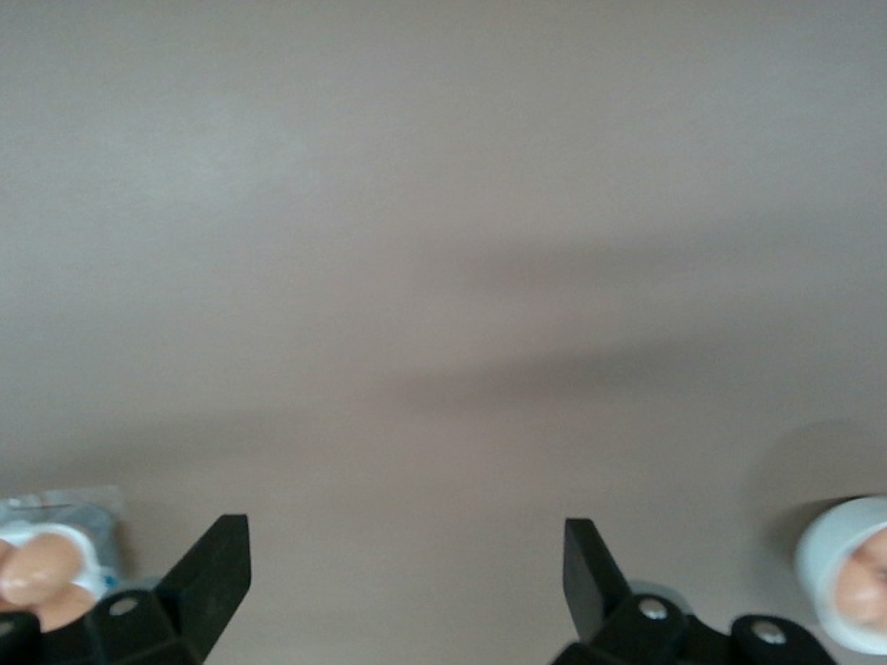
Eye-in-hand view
Hey, is the egg at 47,561 within 20 cm of your fingertips right now? no
